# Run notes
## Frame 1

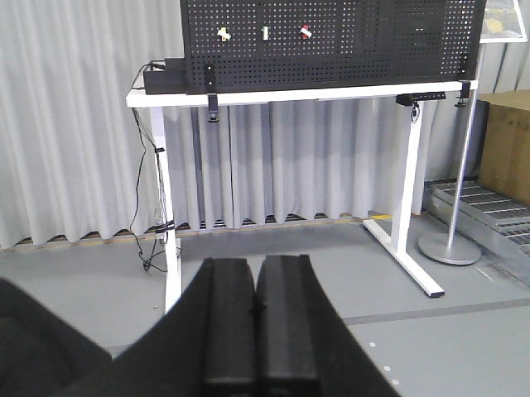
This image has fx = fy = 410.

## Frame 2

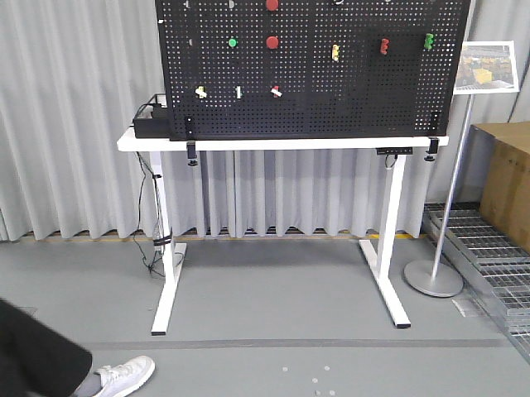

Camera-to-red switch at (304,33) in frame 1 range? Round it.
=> 1.3 m
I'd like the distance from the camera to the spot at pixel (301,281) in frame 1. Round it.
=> 0.1 m
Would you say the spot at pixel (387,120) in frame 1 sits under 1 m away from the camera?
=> no
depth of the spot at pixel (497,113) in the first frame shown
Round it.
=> 2.1 m
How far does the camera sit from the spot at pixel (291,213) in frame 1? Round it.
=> 2.3 m
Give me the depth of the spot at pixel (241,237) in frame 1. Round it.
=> 2.2 m
